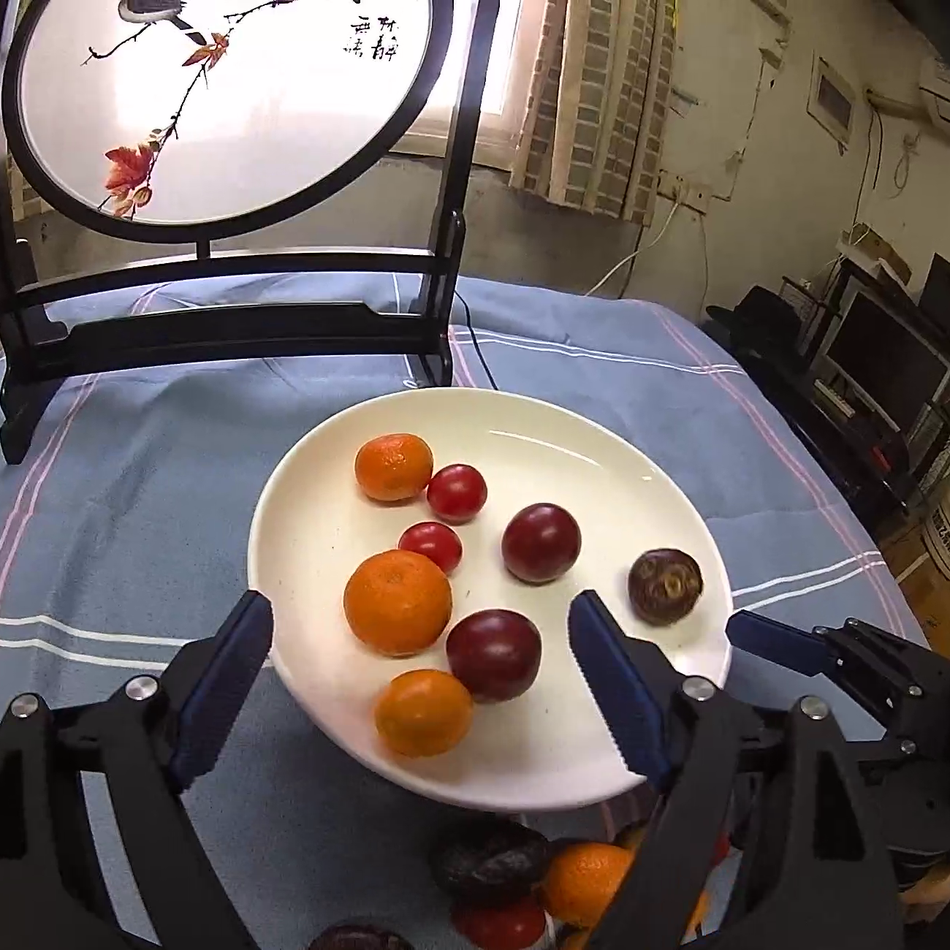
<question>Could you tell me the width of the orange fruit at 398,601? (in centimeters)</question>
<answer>About 4cm</answer>
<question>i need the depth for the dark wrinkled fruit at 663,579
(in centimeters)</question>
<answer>About 21cm</answer>
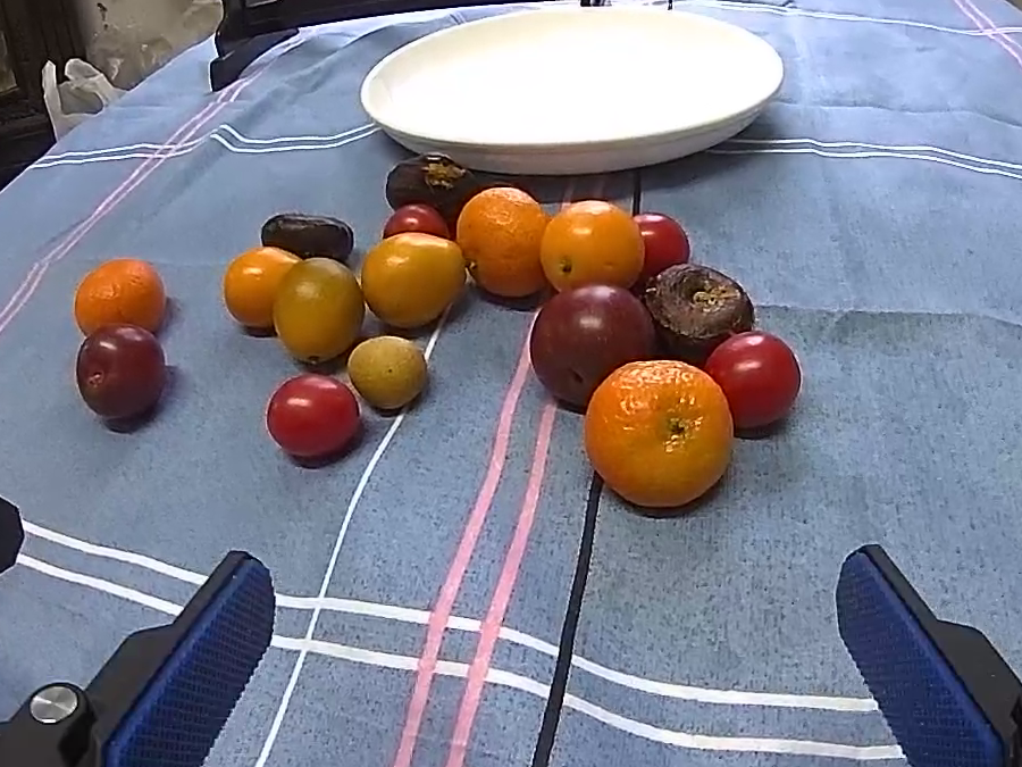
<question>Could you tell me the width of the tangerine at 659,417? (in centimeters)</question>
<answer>About 4cm</answer>
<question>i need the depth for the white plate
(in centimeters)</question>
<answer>About 43cm</answer>
